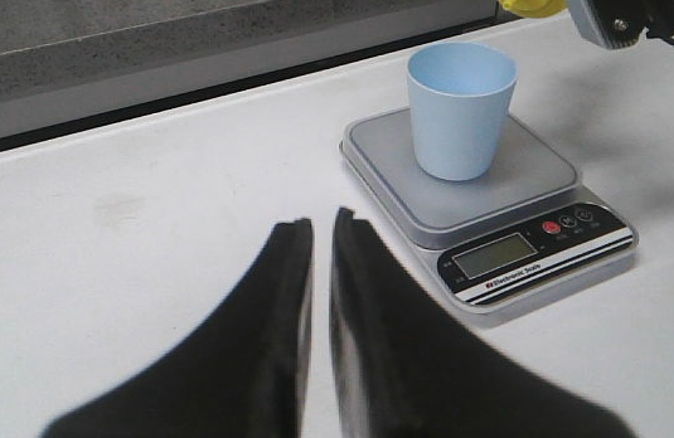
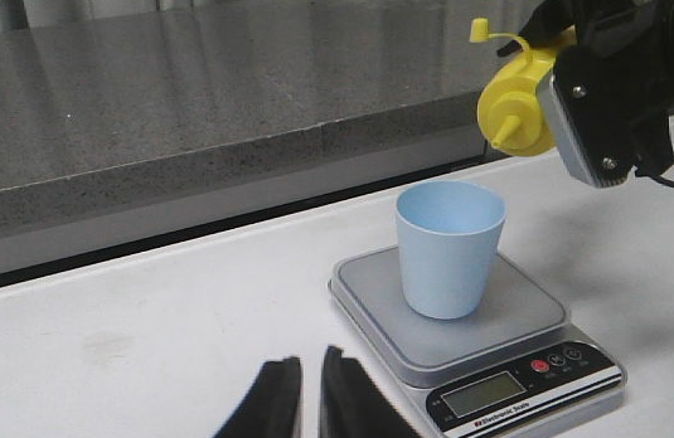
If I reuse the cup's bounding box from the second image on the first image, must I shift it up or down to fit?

up

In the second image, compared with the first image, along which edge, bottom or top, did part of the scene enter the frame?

top

